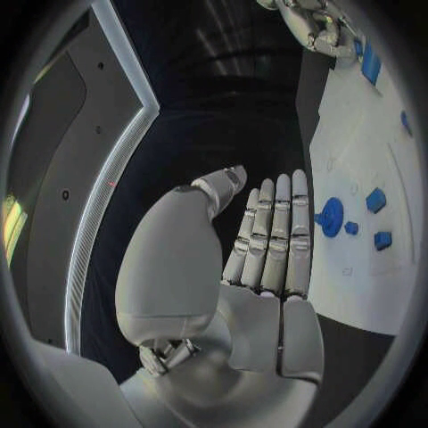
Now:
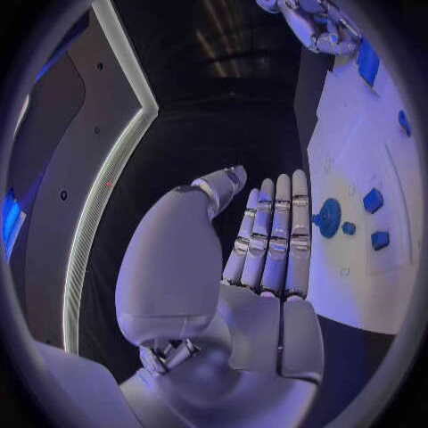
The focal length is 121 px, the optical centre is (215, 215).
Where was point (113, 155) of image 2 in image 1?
[114, 155]
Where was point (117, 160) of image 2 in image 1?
[118, 160]
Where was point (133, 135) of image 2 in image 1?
[134, 135]
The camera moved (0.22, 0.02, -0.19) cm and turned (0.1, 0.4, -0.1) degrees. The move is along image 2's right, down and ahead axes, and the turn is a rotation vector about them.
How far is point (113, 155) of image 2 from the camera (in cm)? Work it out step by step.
In image 1: (114, 155)
Lens distortion: too large to triangulate
Depth by eye ≈ 121.4 cm
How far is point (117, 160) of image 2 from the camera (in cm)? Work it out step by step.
In image 1: (118, 160)
Lens distortion: too large to triangulate
Depth by eye ≈ 125.1 cm
